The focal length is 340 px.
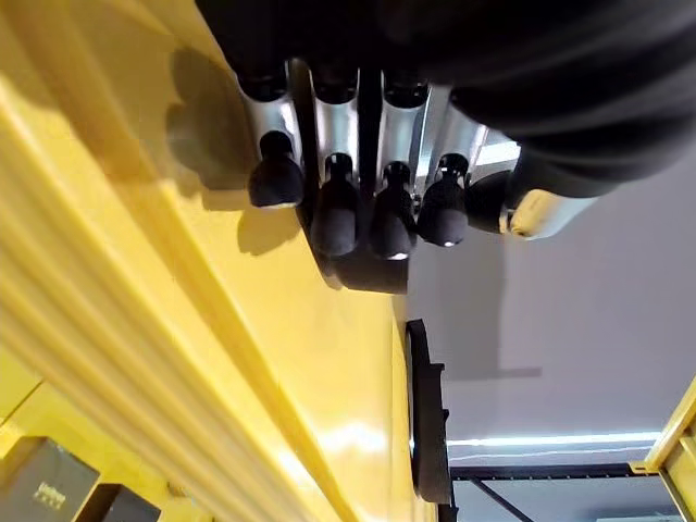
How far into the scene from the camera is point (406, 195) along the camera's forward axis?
0.330ft

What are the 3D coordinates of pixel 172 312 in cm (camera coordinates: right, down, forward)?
(-4.3, 0.8, 8.1)

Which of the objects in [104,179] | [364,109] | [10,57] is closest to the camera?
[10,57]

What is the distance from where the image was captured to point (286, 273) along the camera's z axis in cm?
12.1

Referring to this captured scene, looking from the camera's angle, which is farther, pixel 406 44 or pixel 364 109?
pixel 364 109

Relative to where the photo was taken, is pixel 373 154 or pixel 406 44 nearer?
pixel 406 44

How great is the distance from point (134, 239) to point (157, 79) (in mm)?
36

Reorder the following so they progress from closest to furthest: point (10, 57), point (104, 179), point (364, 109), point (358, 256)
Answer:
point (10, 57) → point (104, 179) → point (364, 109) → point (358, 256)

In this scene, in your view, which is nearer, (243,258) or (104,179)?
(104,179)

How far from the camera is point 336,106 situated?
0.086 meters

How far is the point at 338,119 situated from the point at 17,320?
89 millimetres

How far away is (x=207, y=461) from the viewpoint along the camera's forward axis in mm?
107

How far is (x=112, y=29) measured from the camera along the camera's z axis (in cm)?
6.9

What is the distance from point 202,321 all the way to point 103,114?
50mm

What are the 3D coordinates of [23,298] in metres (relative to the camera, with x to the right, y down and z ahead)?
(-0.072, 0.004, 0.073)

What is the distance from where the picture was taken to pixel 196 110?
0.083m

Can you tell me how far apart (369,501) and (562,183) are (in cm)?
18.7

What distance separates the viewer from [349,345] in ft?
0.616

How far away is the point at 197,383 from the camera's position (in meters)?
0.089

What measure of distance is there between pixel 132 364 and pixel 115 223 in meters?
0.036

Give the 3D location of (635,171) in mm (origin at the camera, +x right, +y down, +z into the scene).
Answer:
(50, -19, 61)

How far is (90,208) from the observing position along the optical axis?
0.216 feet

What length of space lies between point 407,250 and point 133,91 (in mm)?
72
